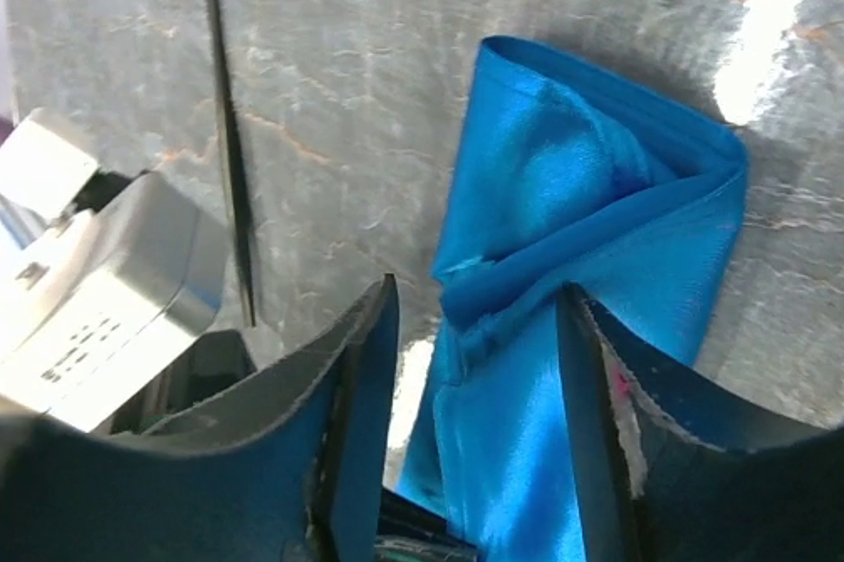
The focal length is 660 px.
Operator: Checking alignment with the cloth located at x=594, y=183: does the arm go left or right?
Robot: right
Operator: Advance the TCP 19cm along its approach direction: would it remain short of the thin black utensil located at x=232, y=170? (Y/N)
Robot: N.
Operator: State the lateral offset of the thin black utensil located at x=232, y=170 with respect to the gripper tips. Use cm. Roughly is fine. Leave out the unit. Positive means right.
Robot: -11
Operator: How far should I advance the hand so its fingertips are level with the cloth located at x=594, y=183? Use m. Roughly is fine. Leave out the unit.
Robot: 0.03
